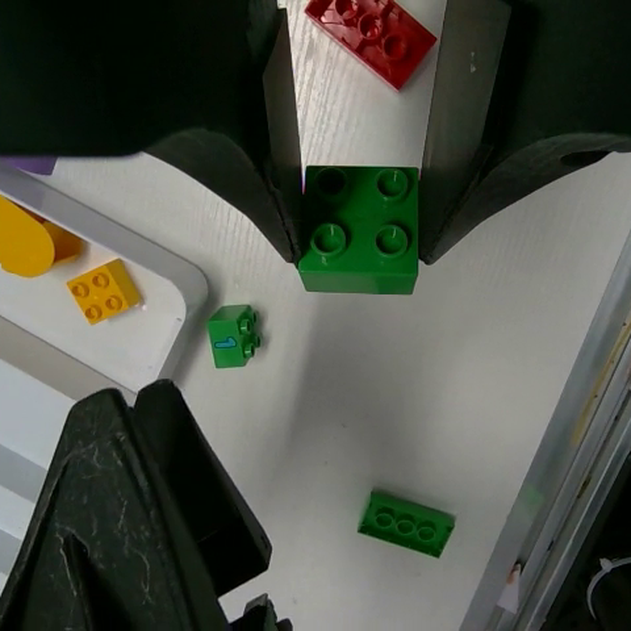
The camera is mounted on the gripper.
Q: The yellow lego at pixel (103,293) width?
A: Roughly 3.7 centimetres.
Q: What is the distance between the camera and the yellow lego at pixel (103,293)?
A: Roughly 32.5 centimetres.
